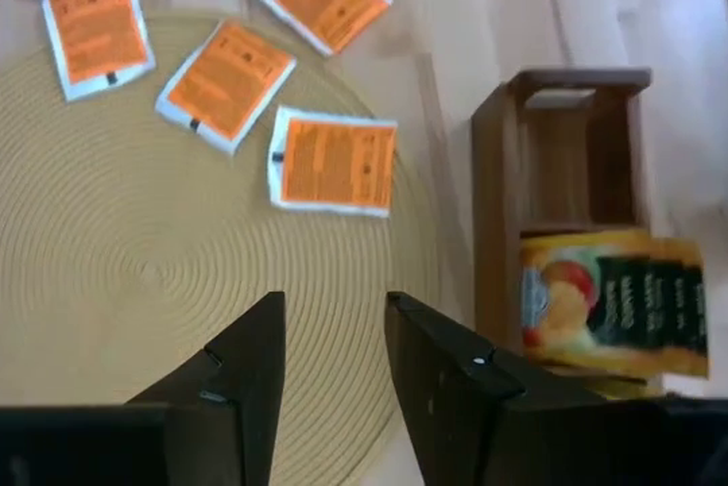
<question>For an observer opposite the camera and looking at it, does the white packet at pixel <366, 134> appear to the right of the orange-red packet at pixel <96, 27>? Format: JSON</question>
<answer>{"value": "no"}</answer>
<question>Panning a tight window horizontally from the orange-red packet at pixel <96, 27> toward the white packet at pixel <366, 134>: is that a pan to the right or left? Format: JSON</question>
<answer>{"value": "right"}</answer>
